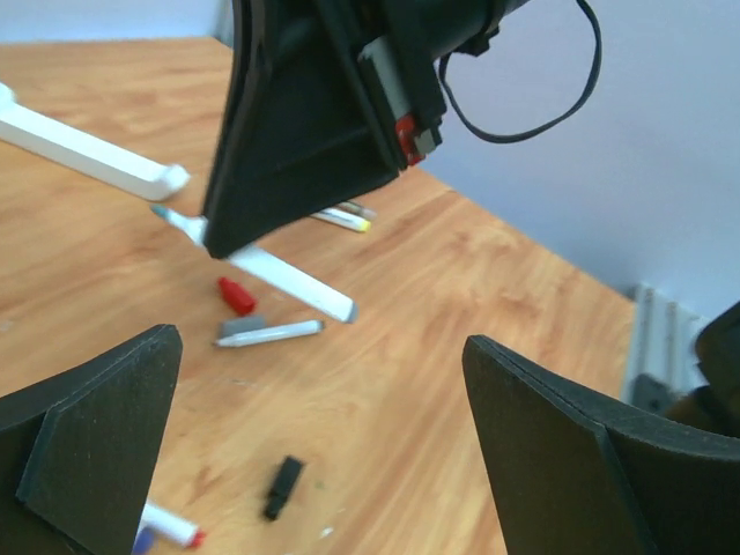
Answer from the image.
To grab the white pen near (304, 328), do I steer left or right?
Left
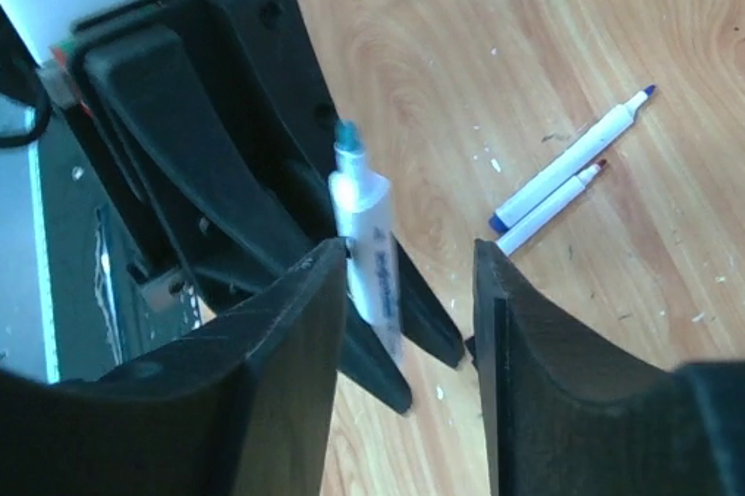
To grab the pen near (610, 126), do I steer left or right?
Right
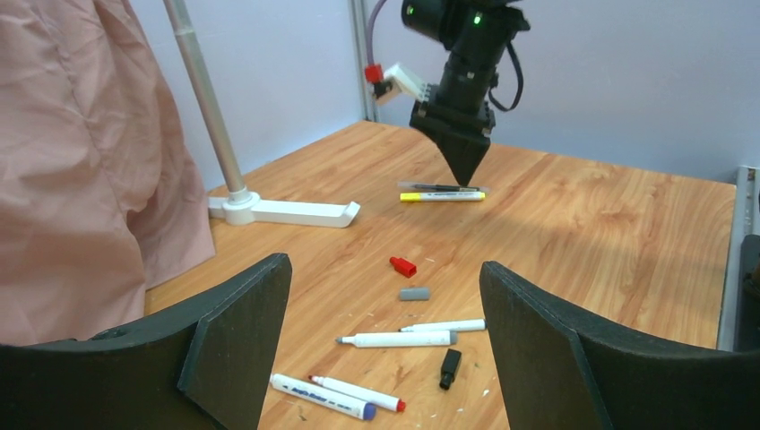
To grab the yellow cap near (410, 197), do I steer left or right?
Right
